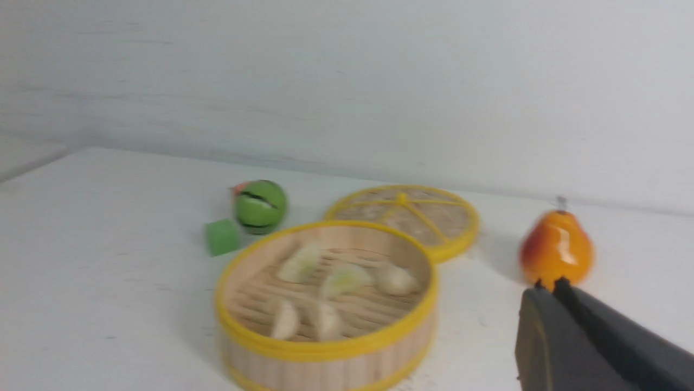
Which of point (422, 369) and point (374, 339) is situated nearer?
point (374, 339)

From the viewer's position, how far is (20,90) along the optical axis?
3.565 feet

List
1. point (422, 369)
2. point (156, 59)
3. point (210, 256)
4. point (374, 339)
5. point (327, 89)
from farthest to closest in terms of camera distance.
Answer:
1. point (156, 59)
2. point (327, 89)
3. point (210, 256)
4. point (422, 369)
5. point (374, 339)

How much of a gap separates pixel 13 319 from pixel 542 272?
59.2cm

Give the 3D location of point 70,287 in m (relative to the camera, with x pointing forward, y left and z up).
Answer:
(0.607, 0.352, -0.101)

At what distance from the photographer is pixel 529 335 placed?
9.4 centimetres

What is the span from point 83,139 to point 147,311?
70.4cm

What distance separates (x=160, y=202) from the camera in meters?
0.817

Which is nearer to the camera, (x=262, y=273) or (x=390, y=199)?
(x=262, y=273)

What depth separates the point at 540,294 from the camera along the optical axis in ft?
0.338

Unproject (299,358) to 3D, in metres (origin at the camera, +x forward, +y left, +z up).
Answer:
(0.406, 0.048, -0.127)

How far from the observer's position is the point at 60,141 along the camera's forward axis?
1.120 meters

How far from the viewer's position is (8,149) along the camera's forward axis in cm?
109.3

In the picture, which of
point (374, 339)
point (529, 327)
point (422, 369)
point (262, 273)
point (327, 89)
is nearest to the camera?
point (529, 327)

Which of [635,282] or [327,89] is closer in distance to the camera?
[635,282]

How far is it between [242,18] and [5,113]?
711 mm

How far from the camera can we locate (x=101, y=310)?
562 millimetres

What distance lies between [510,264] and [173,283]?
41.5 centimetres

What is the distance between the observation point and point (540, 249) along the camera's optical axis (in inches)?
20.79

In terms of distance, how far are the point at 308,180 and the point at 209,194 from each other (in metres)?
0.173

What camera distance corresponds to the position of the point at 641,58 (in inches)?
25.54

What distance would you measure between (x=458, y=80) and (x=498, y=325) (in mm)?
392

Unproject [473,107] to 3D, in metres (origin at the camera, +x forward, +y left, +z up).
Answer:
(0.759, -0.178, 0.150)
